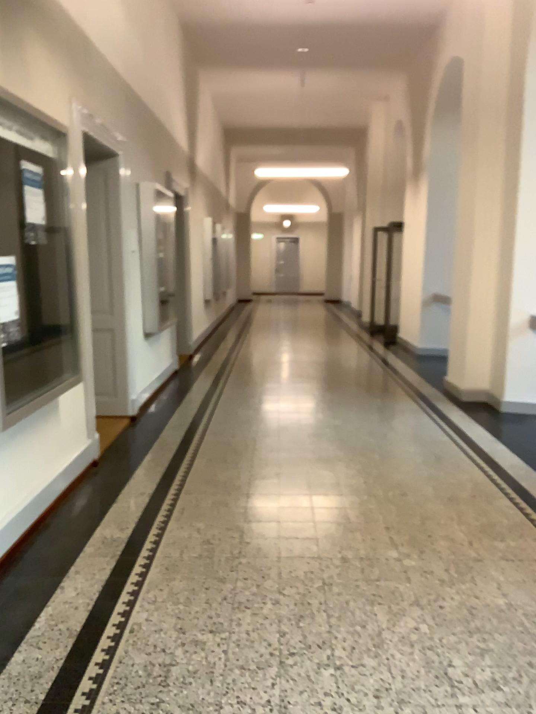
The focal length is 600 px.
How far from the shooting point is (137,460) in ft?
14.4

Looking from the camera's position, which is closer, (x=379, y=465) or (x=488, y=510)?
(x=488, y=510)

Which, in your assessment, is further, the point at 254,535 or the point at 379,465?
the point at 379,465

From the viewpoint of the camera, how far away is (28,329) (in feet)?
10.2

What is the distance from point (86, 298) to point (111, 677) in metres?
2.42

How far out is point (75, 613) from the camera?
8.24 ft

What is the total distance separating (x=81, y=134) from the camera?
4.20 meters

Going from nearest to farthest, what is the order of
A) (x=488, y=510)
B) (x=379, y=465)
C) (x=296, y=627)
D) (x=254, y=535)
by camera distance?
(x=296, y=627), (x=254, y=535), (x=488, y=510), (x=379, y=465)

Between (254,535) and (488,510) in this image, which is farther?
(488,510)

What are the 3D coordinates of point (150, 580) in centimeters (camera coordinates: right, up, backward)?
(-54, -104, -277)

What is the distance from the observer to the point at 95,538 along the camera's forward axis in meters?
3.16

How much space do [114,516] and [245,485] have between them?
0.89 m

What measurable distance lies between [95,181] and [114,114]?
561 mm

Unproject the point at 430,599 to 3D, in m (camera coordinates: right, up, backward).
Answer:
(0.70, -1.07, -2.63)

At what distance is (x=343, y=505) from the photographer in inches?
143

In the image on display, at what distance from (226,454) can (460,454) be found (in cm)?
176

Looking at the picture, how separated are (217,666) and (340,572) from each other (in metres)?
0.85

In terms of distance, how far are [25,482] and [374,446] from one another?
2.60 m

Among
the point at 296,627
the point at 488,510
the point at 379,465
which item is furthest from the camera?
the point at 379,465

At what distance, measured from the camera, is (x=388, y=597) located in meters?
2.65

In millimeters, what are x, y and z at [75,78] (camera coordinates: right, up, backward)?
(-1296, 1853, -4035)

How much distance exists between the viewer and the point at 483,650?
230 centimetres

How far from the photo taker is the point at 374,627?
95.7 inches
